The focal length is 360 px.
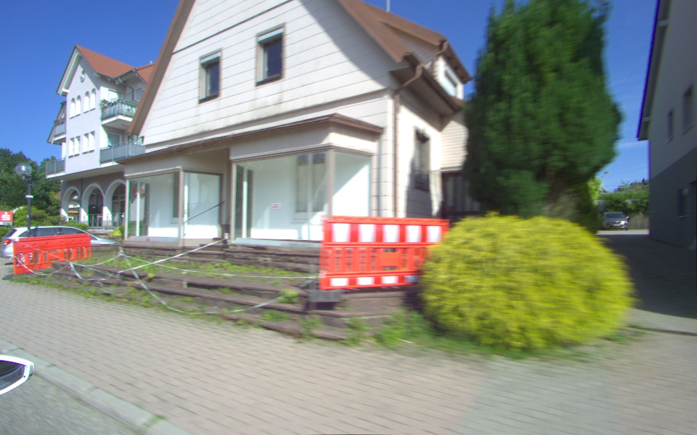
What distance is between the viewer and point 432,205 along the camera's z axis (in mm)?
9649

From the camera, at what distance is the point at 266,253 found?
25.4 feet

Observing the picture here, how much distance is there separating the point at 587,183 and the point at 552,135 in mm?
1556

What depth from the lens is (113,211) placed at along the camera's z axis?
31166 mm

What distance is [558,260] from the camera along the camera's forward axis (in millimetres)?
3949

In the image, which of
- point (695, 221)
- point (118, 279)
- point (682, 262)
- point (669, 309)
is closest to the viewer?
point (669, 309)

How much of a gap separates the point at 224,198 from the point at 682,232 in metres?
15.7

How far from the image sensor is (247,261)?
8064 mm

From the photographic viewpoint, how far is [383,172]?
7504 millimetres

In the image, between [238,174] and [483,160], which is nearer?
[483,160]

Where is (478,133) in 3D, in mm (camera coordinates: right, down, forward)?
(2282, -1531, 6277)

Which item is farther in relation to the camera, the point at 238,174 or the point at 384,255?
the point at 238,174

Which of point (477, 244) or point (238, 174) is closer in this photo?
point (477, 244)

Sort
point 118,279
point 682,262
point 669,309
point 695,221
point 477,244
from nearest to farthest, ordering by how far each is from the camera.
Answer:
1. point 477,244
2. point 669,309
3. point 118,279
4. point 682,262
5. point 695,221

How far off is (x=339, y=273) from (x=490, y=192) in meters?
3.12

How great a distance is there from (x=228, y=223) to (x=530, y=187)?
7909mm

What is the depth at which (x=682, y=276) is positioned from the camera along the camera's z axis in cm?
819

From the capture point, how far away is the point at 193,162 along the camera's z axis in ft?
32.5

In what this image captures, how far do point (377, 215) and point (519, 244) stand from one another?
367 centimetres

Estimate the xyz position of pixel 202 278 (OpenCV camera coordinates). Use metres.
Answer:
(-2.84, 1.02, 6.92)

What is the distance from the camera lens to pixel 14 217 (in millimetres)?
25082

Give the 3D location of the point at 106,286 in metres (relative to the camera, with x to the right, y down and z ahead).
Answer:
(-5.26, 1.30, 7.72)

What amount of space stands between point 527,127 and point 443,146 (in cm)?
484
